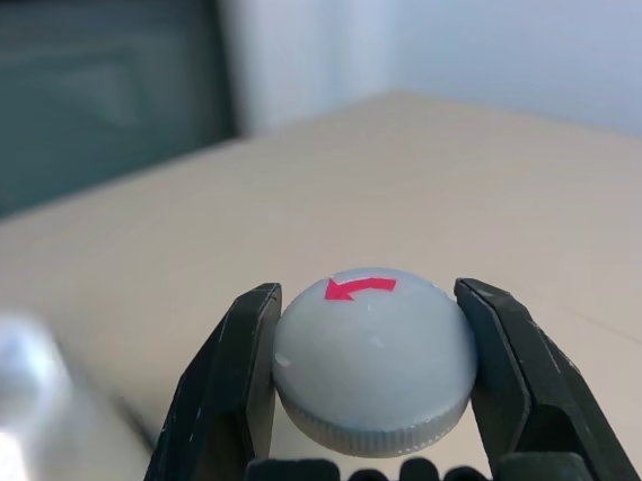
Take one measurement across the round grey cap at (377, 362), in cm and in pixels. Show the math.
Real size ≈ 4.9 cm
Opposite edges: (273, 362), (476, 362)
Apparent size = 476 − 273 = 203 px
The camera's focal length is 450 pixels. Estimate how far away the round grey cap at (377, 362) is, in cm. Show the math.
Distance from the camera = focal length × real size ÷ apparent size = 450 × 4.9 ÷ 203 = 10.9 cm
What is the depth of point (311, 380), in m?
0.103
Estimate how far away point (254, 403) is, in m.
0.087
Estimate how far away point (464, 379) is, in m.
0.103
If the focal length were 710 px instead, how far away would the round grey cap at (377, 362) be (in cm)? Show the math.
Distance from the camera = focal length × real size ÷ apparent size = 710 × 4.9 ÷ 203 = 17.1 cm
